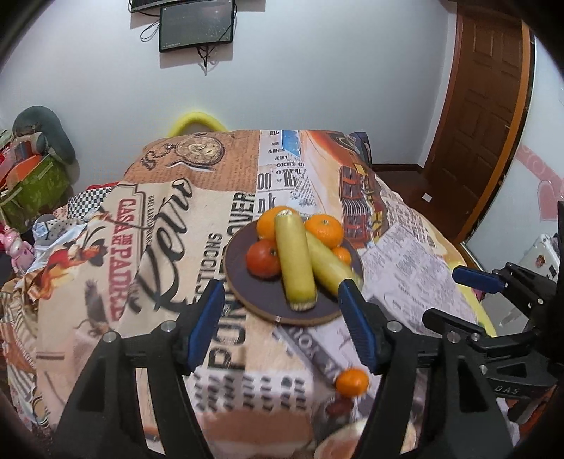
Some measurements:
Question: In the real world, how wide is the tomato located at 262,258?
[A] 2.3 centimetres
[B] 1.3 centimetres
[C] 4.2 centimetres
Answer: C

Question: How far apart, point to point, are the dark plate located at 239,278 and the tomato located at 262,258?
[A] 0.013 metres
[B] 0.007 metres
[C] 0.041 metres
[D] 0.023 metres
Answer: C

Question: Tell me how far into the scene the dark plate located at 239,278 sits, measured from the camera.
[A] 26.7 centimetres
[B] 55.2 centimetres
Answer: A

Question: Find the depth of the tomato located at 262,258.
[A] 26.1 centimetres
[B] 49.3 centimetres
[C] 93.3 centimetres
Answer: A

